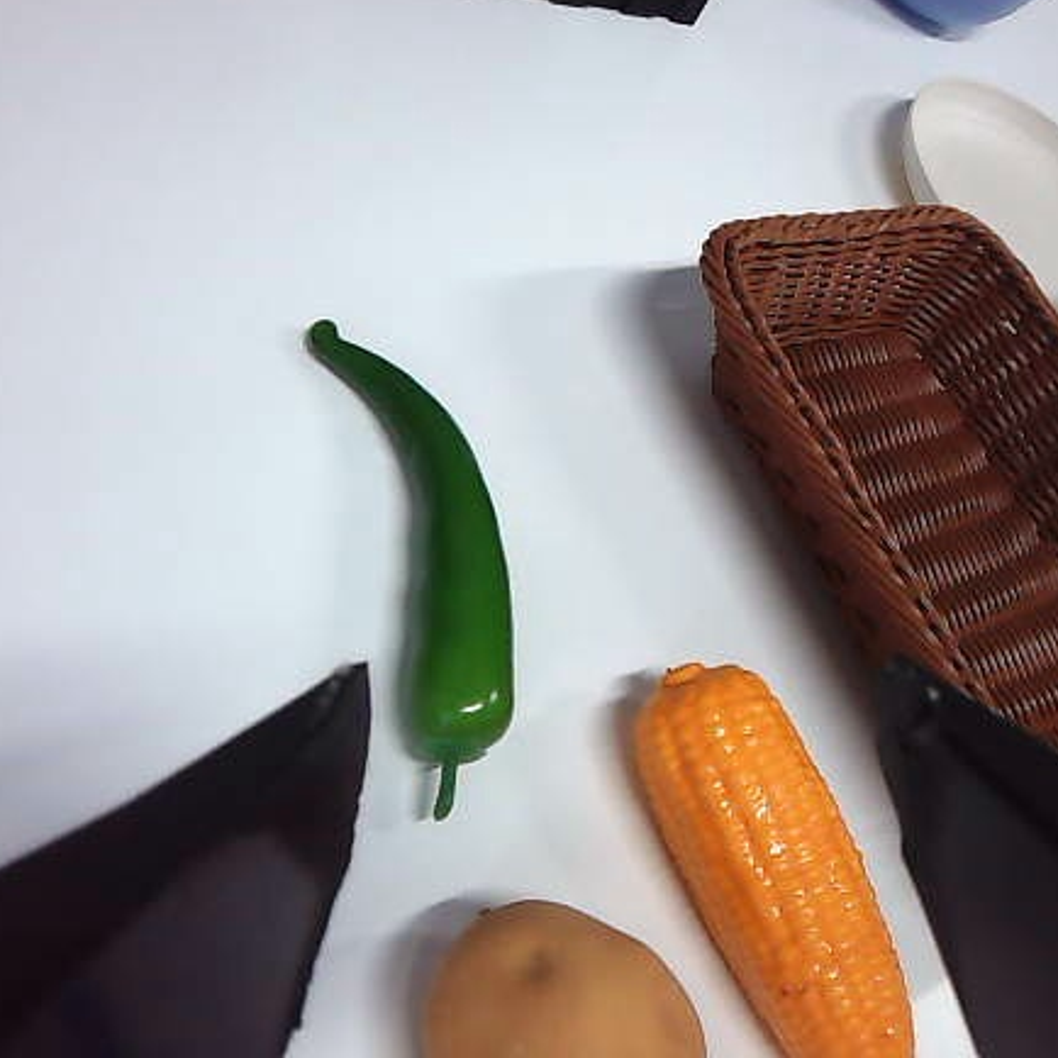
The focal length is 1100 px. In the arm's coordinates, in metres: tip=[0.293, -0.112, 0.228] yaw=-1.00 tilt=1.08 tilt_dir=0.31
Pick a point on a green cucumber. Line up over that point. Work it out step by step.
Green cucumber: at (464, 574)
Where the gripper would land: (269, 1037)
Gap right in the image: about 0.029 m
Gap up in the image: about 0.129 m
Image right, in the arm's axes = (cos(yaw), sin(yaw)) = (cos(-1.00), sin(-1.00)) = (0.540, -0.841)
Image up, in the arm's axes = (-sin(yaw), cos(yaw)) = (0.841, 0.540)
Move = gap right * image right + gap up * image up = 0.029 * (0.540, -0.841) + 0.129 * (0.841, 0.540) = (0.124, 0.045) m
Target = tip + move = (0.293, -0.112) + (0.124, 0.045) = (0.417, -0.067) m
Distance to move = sqrt(0.124^2 + 0.045^2) = 0.132 m
Lined up already (within 0.02 m)? 0.132 >= 0.02, so no
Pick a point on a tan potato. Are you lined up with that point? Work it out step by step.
Tan potato: at (561, 988)
Where the gripper would land: (269, 1037)
Gap right in the image: about 0.055 m
Gap up in the image: about 0.005 m
Image right, in the arm's axes = (cos(yaw), sin(yaw)) = (cos(-1.00), sin(-1.00)) = (0.540, -0.841)
Image up, in the arm's axes = (-sin(yaw), cos(yaw)) = (0.841, 0.540)
Move = gap right * image right + gap up * image up = 0.055 * (0.540, -0.841) + 0.005 * (0.841, 0.540) = (0.034, -0.044) m
Target = tip + move = (0.293, -0.112) + (0.034, -0.044) = (0.327, -0.156) m
Distance to move = sqrt(0.034^2 + (-0.044)^2) = 0.056 m
Lined up (within 0.02 m)? 0.056 >= 0.02, so no
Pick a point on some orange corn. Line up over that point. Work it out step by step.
Orange corn: at (776, 866)
Where the gripper would land: (269, 1037)
Gap right in the image: about 0.124 m
Gap up in the image: about 0.045 m
Image right, in the arm's axes = (cos(yaw), sin(yaw)) = (cos(-1.00), sin(-1.00)) = (0.540, -0.841)
Image up, in the arm's axes = (-sin(yaw), cos(yaw)) = (0.841, 0.540)
Move = gap right * image right + gap up * image up = 0.124 * (0.540, -0.841) + 0.045 * (0.841, 0.540) = (0.105, -0.080) m
Target = tip + move = (0.293, -0.112) + (0.105, -0.080) = (0.398, -0.192) m
Distance to move = sqrt(0.105^2 + (-0.080)^2) = 0.132 m
Lined up already (within 0.02 m)? 0.132 >= 0.02, so no
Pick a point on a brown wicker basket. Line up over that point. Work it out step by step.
Brown wicker basket: at (998, 500)
Where the gripper would land: (269, 1037)
Gap right in the image: about 0.281 m
Gap up in the image: about 0.243 m
Image right, in the arm's axes = (cos(yaw), sin(yaw)) = (cos(-1.00), sin(-1.00)) = (0.540, -0.841)
Image up, in the arm's axes = (-sin(yaw), cos(yaw)) = (0.841, 0.540)
Move = gap right * image right + gap up * image up = 0.281 * (0.540, -0.841) + 0.243 * (0.841, 0.540) = (0.356, -0.105) m
Target = tip + move = (0.293, -0.112) + (0.356, -0.105) = (0.649, -0.217) m
Distance to move = sqrt(0.356^2 + (-0.105)^2) = 0.371 m
Lined up already (within 0.02 m)? 0.371 >= 0.02, so no
